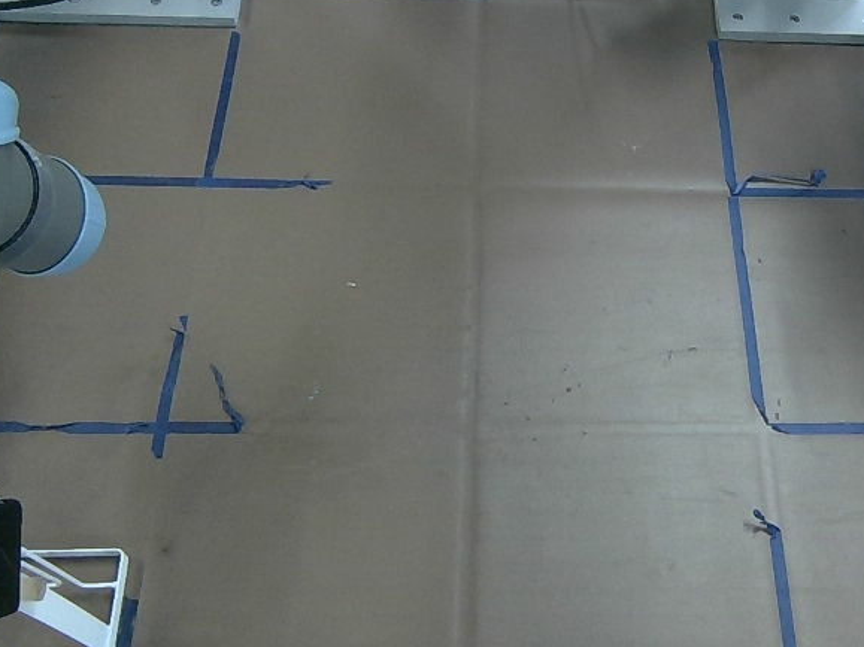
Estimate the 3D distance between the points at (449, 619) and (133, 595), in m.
0.236
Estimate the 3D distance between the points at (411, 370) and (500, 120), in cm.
27.5
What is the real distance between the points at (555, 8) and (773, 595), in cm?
62.5
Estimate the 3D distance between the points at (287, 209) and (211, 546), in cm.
30.9
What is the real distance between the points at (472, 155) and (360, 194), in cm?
11.2
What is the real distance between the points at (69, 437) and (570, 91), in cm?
55.1
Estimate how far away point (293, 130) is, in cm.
99.5
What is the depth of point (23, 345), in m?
0.870
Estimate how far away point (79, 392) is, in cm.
85.5
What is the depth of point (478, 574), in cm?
79.6
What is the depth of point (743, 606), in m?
0.794
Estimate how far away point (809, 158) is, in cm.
100.4
